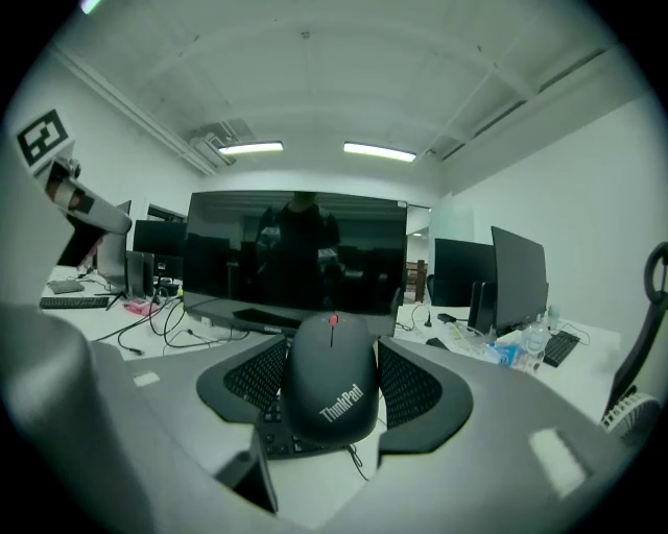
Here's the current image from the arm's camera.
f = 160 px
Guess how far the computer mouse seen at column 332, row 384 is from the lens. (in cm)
about 6.7 cm
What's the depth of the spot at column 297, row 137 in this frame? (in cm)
about 275.3 cm
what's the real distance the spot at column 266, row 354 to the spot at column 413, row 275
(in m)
about 3.469 m
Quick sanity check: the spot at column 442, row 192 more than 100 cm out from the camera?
yes
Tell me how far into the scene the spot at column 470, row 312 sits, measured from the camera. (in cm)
about 56.1 cm
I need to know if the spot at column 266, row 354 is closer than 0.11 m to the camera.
yes
